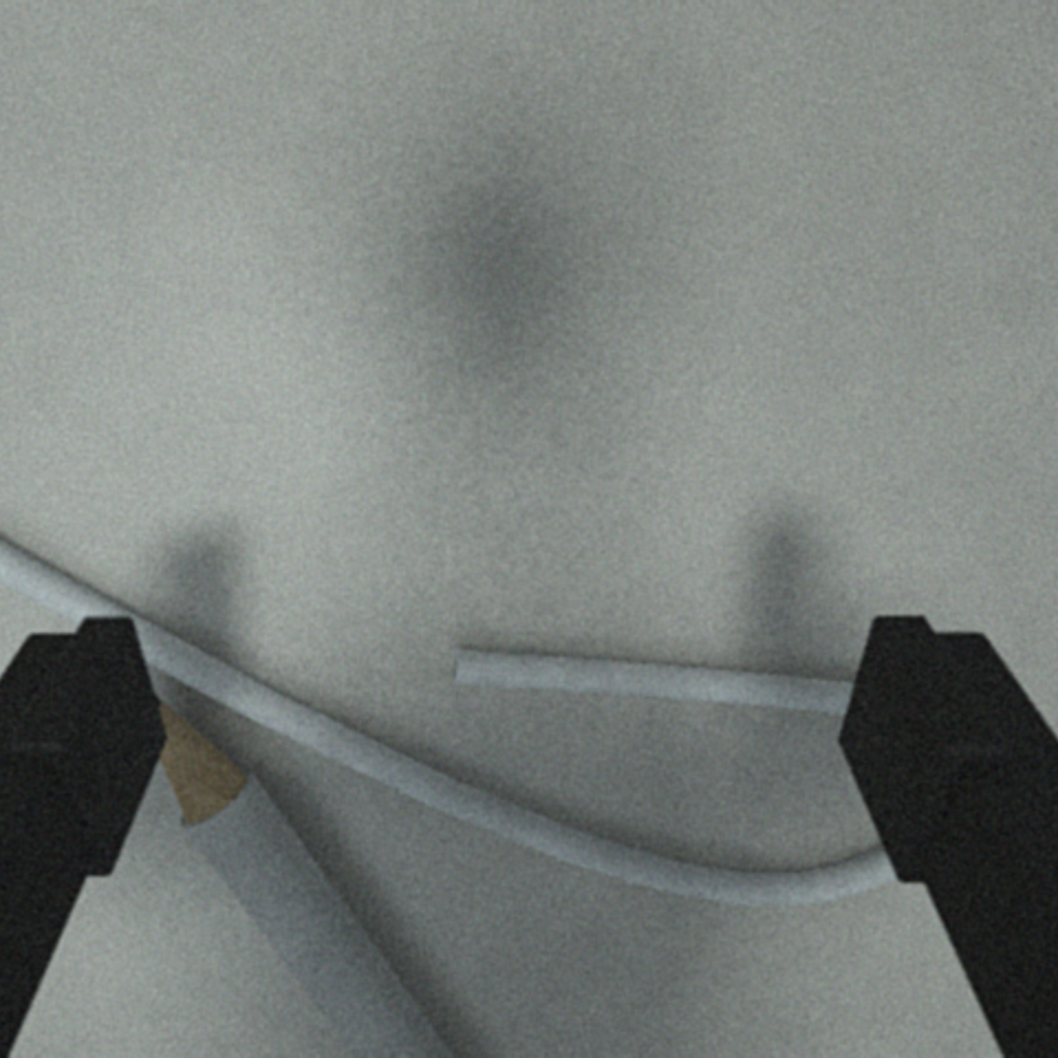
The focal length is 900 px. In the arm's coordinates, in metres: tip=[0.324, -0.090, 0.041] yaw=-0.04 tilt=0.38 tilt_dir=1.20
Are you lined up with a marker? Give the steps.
Marker: at (292, 900)
Where the gripper would land: (459, 564)
Offset right in the image ≈ -0.032 m
Offset up in the image ≈ -0.057 m
Image right, in the arm's axes = (cos(yaw), sin(yaw)) = (cos(-0.04), sin(-0.04)) = (0.999, -0.040)
Image up, in the arm's axes = (-sin(yaw), cos(yaw)) = (0.040, 0.999)
Move = offset right × image right + offset up × image up = -0.032 × (0.999, -0.040) + (-0.057) × (0.040, 0.999) = (-0.034, -0.056) m
Goal = tip + move = (0.324, -0.090) + (-0.034, -0.056) = (0.290, -0.146) m
Length of the move = √((-0.034)² + (-0.056)²) = 0.066 m
Lined up (within 0.02 m)? 0.066 ≥ 0.02, so no
